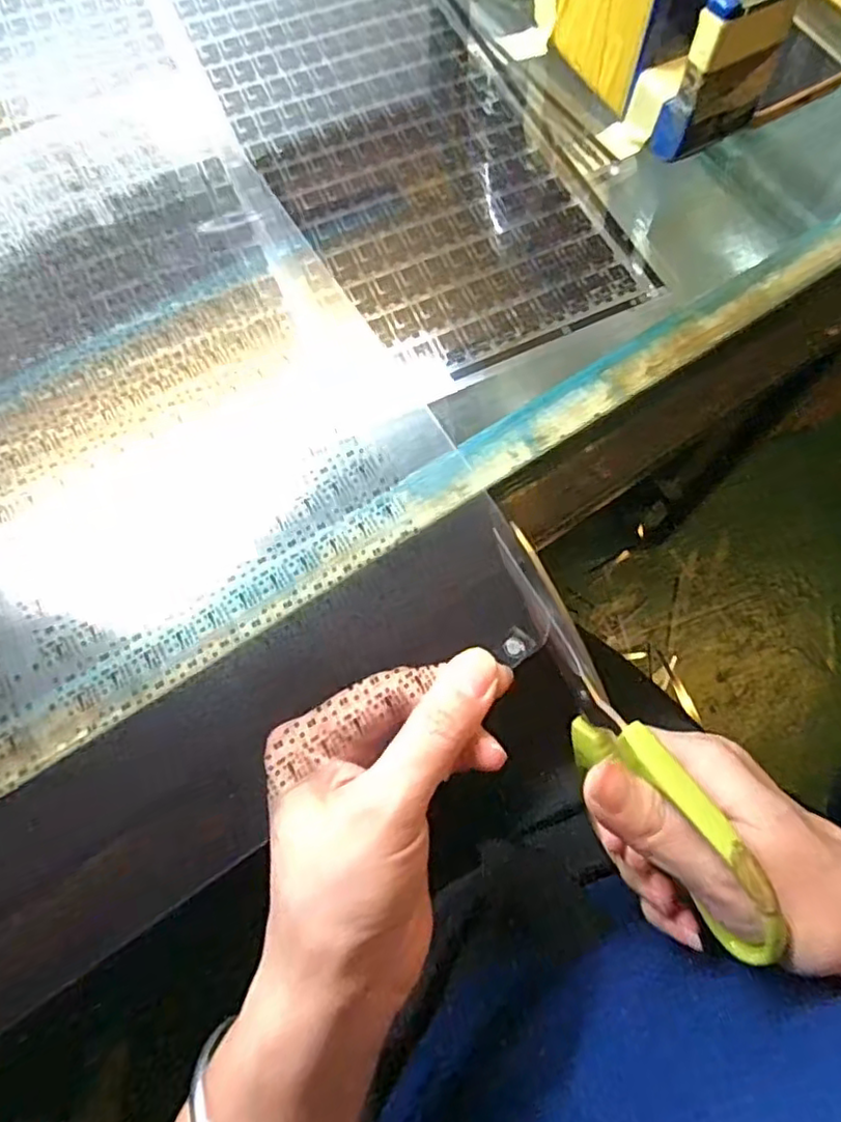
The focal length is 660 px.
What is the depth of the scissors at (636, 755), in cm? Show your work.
Edges: (494, 531), (788, 943)
Actual size across the line of sight ≈ 18.1 cm
Apparent size = √((788 − 494)² + (943 − 531)²) = 506 px
Distance = focal length × actual size / apparent size = 660 × 18.1 / 506 = 23.6 cm
